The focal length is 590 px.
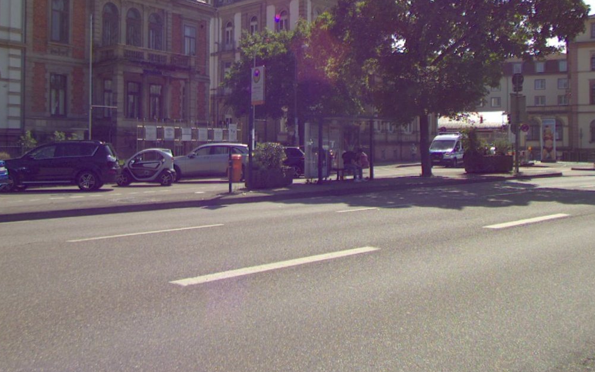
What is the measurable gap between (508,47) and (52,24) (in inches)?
911

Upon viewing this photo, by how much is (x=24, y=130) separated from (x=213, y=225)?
23366 mm

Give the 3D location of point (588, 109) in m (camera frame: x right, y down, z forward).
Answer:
(33.31, -8.70, 71.70)

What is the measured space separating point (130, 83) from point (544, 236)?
30110mm

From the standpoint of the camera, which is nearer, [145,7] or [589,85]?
[145,7]

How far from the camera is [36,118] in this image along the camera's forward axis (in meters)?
30.0

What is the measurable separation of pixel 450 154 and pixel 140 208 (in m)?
33.6

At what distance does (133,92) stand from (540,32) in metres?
22.4

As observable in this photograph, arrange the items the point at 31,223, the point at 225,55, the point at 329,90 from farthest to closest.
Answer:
the point at 225,55 → the point at 329,90 → the point at 31,223

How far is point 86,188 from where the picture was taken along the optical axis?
758 inches

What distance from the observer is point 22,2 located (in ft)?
94.6

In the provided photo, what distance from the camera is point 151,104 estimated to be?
3654 centimetres

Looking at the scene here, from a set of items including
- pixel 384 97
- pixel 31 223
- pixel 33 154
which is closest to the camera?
pixel 31 223

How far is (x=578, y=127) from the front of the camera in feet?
237

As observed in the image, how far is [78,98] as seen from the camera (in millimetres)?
32141

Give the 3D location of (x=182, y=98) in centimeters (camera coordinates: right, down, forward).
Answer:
(-779, -575, 3908)

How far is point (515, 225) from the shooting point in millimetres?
10262

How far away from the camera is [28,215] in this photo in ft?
37.4

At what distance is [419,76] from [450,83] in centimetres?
123

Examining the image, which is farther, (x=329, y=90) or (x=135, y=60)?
(x=329, y=90)

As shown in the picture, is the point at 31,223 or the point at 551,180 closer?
the point at 31,223

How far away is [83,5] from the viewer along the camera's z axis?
1261 inches

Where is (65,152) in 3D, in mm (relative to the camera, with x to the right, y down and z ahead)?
(-8183, -1098, 19986)
